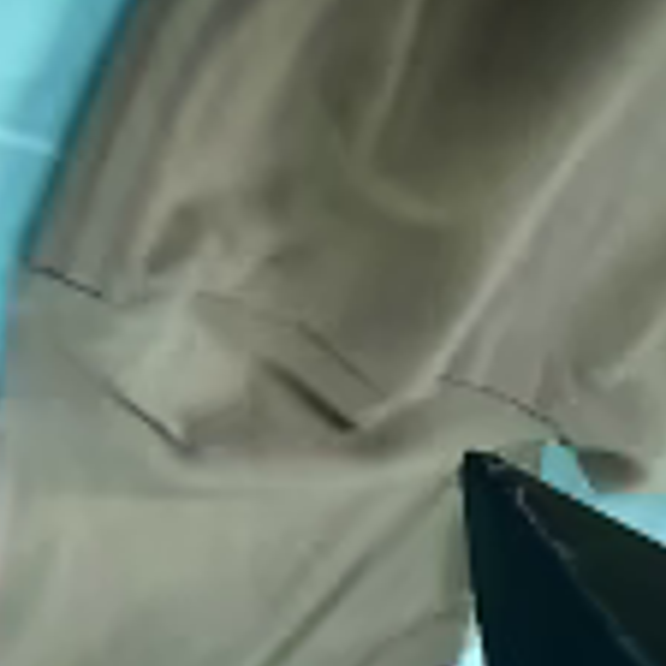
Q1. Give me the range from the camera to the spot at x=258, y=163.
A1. ~24.6 centimetres

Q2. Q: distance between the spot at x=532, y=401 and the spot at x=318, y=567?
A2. ~7.6 centimetres

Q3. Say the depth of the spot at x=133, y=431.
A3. ~26.8 centimetres

